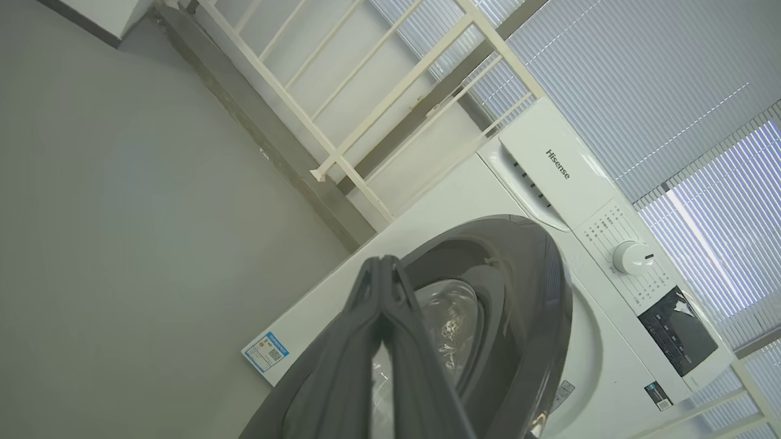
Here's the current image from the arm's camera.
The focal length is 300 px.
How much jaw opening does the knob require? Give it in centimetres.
6.3

